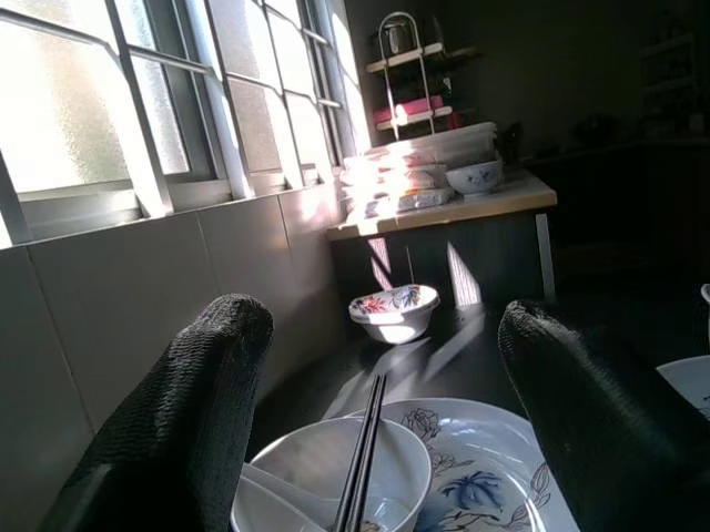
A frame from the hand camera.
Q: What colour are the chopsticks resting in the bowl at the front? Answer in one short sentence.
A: The chopsticks are dark, close to black.
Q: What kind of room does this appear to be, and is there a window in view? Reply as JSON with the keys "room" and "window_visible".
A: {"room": "kitchen or dining area", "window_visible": true}
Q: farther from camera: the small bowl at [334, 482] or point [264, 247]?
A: point [264, 247]
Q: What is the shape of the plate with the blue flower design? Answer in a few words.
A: Round and flat
